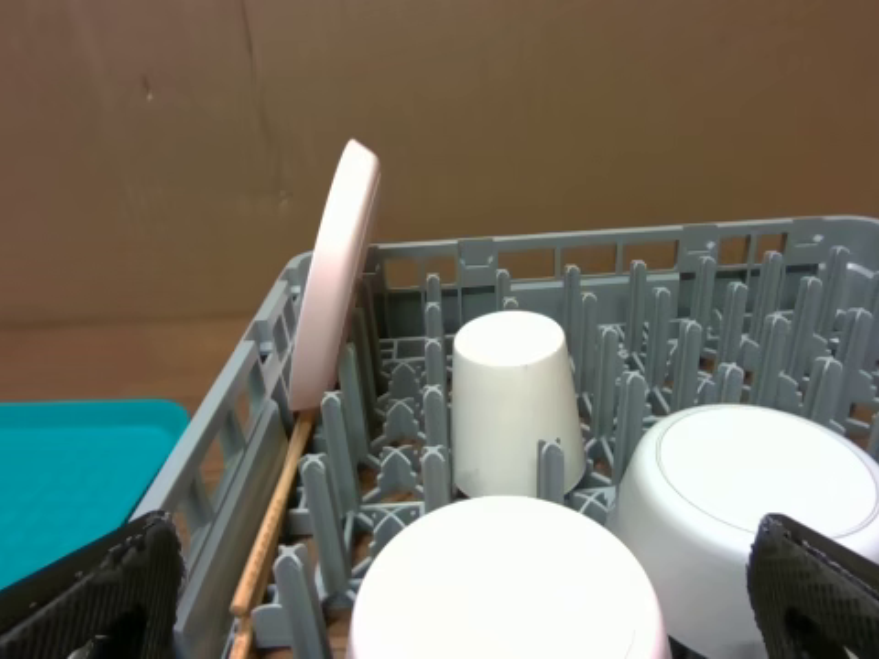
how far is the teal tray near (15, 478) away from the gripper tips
0.439 m

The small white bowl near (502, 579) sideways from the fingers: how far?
0.012 m to the right

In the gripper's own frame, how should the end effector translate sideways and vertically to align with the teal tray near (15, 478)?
0.308 m to the left and 0.190 m down

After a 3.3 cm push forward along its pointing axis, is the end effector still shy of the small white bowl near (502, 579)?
yes

